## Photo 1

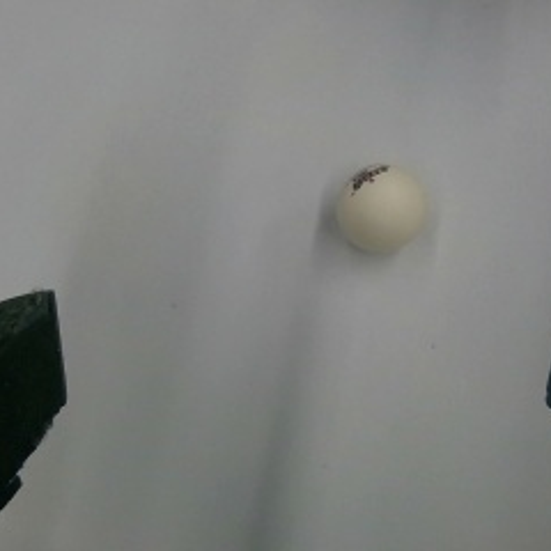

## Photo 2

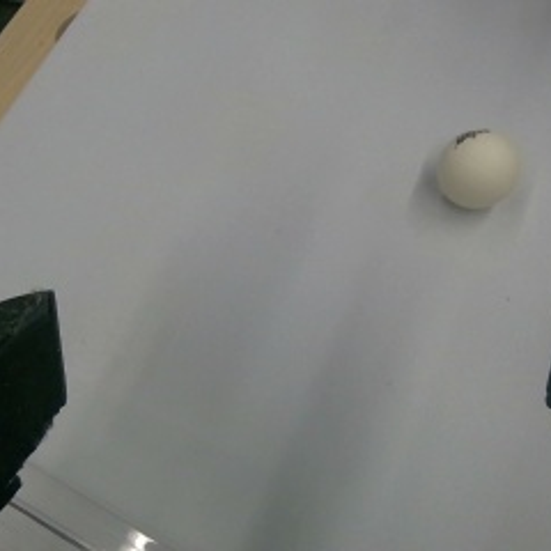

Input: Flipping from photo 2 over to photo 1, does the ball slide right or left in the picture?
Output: left
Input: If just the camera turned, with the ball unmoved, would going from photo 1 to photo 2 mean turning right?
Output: no
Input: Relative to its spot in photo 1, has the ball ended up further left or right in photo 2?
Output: right
